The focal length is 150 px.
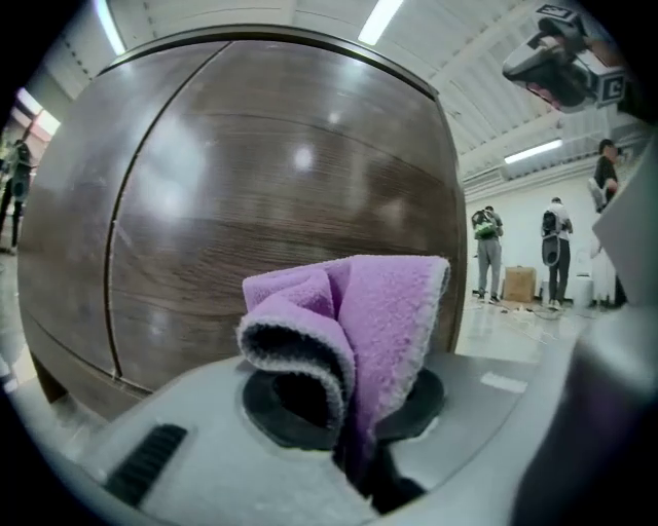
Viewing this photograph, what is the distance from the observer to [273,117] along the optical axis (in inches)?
22.14

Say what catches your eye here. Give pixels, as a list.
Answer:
- cabinet door [257,195]
- folded purple cloth [355,317]
